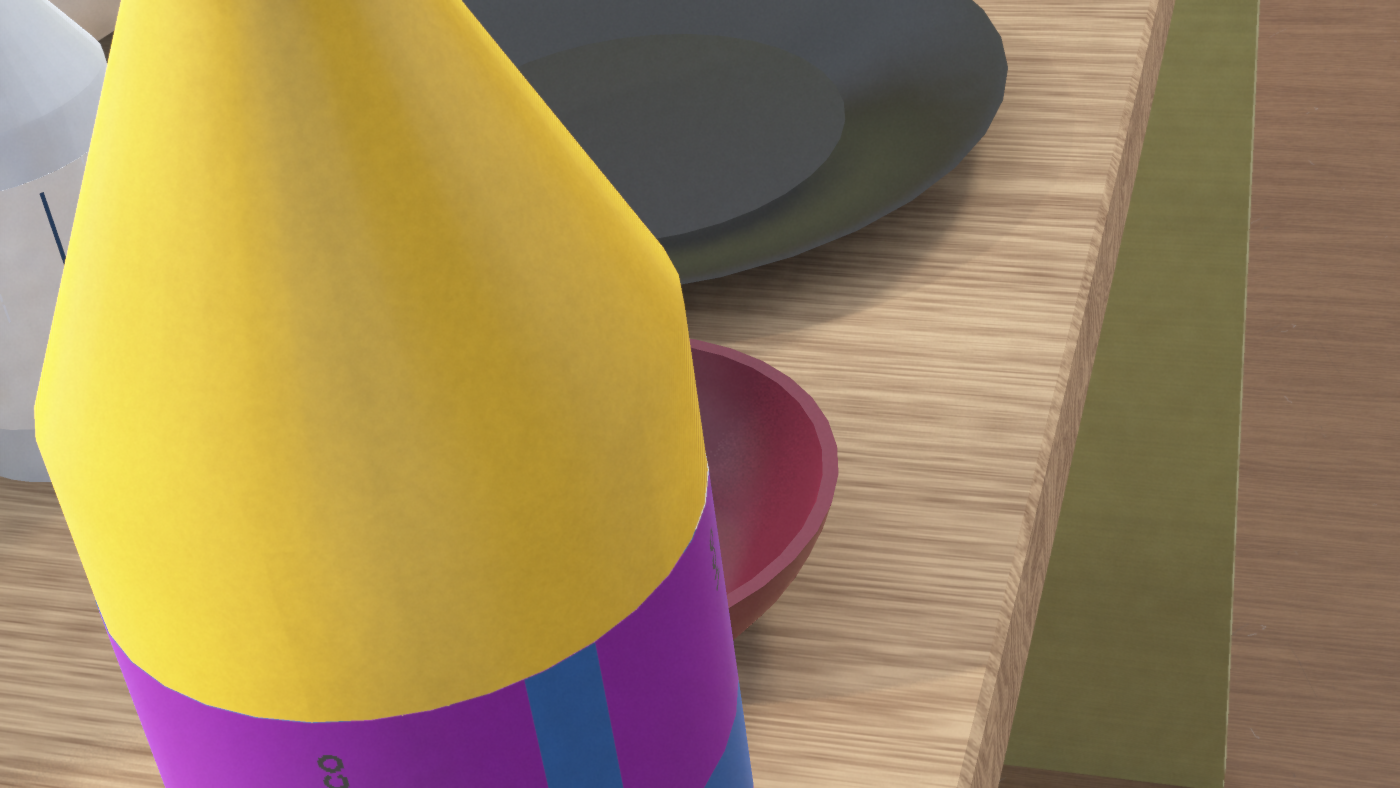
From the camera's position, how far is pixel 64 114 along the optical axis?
1.437 feet

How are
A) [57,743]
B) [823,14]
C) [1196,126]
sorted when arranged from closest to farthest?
1. [57,743]
2. [823,14]
3. [1196,126]

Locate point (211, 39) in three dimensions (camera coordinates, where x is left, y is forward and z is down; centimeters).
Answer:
(4.4, 18.9, -3.2)

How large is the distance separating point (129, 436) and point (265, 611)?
0.83 inches

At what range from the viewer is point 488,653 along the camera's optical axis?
207 mm

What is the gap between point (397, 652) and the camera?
20.4 centimetres

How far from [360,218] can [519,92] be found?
0.081 ft

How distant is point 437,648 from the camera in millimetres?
205

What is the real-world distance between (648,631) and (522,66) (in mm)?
413

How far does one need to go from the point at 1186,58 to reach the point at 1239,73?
0.03 m

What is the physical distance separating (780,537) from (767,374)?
0.04 m

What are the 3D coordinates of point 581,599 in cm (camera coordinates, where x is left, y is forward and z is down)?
(1.2, 21.1, 2.1)

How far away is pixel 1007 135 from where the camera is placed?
55.6cm

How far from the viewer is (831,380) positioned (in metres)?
0.48

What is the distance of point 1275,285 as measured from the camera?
1.75m

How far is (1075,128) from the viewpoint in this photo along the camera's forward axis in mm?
555

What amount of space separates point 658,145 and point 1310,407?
1.15 meters

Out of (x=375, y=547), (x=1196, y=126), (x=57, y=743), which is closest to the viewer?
(x=375, y=547)

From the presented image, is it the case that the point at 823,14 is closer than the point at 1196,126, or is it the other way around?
the point at 823,14

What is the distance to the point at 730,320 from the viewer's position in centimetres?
50.0

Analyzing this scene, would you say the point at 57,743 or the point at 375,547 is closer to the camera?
the point at 375,547

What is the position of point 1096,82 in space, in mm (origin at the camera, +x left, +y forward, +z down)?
(-108, 574, -85)
